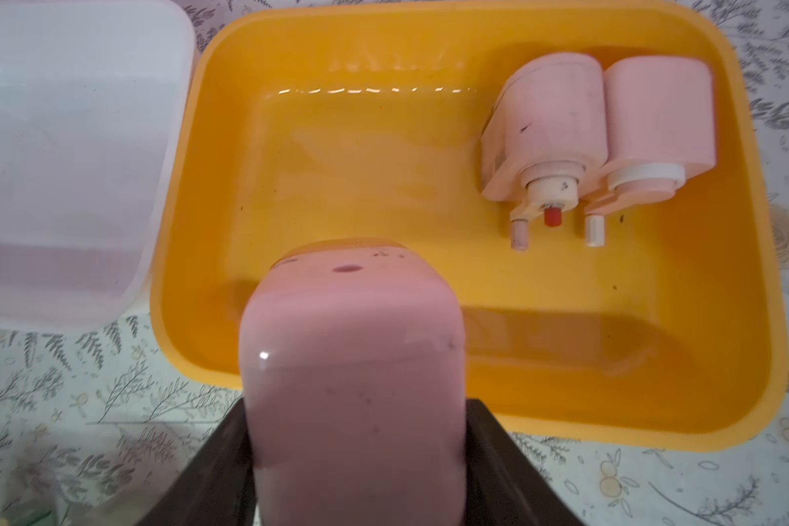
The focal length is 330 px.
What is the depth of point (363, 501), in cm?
7.3
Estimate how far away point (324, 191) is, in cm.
29.2
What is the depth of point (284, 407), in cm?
7.0
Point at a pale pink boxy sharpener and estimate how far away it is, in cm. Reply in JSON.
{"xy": [351, 347], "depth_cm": 7.1}
